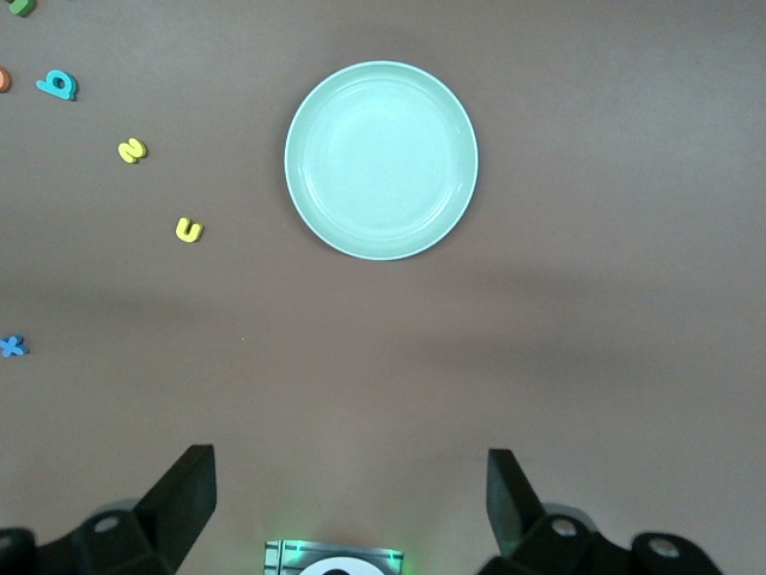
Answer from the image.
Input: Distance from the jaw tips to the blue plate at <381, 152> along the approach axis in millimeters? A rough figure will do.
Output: 349 mm
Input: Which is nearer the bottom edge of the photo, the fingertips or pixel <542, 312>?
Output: the fingertips
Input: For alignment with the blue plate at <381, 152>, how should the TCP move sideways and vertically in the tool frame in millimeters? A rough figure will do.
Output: right by 9 mm / up by 165 mm
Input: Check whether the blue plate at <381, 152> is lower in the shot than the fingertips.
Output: no
